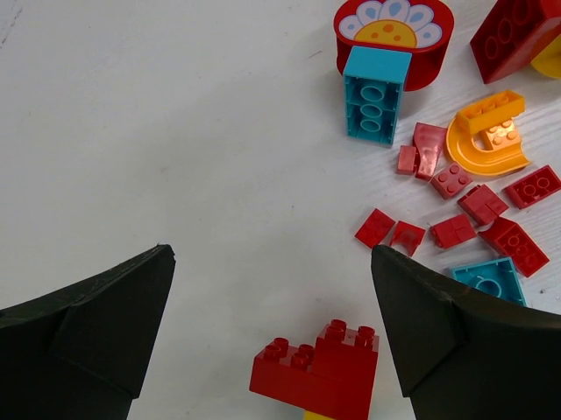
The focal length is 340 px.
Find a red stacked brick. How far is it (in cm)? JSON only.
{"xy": [316, 373], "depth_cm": 17.5}
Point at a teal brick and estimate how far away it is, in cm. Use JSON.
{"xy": [375, 95], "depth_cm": 19.1}
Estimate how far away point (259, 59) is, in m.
0.264
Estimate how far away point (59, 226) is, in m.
0.313
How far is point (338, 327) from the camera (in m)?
0.187
